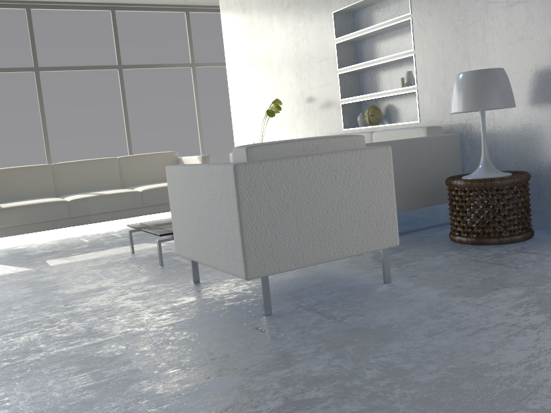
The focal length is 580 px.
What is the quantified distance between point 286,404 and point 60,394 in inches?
26.8

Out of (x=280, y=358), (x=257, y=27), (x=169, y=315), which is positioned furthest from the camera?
(x=257, y=27)

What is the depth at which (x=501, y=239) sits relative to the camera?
304 cm

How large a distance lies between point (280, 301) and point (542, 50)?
2069 millimetres

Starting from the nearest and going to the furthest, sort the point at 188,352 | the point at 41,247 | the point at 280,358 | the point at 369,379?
the point at 369,379 → the point at 280,358 → the point at 188,352 → the point at 41,247

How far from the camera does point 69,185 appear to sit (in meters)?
5.10

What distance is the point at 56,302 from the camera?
111 inches

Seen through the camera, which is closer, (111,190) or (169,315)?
(169,315)

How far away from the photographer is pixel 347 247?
2388 mm

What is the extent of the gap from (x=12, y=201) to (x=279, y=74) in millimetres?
2692

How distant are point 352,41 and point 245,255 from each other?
3169 mm

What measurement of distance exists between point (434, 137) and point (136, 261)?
2021 millimetres

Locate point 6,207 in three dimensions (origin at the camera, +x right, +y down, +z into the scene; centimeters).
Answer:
(-198, 1, 434)

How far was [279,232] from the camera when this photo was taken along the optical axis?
223 centimetres

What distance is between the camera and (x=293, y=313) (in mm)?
2239

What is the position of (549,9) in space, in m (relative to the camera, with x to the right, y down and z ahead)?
(1.48, -1.07, 3.11)

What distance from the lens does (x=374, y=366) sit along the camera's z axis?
167cm

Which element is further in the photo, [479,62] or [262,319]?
[479,62]

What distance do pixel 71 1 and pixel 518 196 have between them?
226 inches

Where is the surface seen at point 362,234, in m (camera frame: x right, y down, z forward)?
(0.36, 0.11, 2.42)

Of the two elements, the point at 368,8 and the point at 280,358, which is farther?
the point at 368,8

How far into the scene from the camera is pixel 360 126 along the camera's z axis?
4843 mm

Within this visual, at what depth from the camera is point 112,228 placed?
542 centimetres
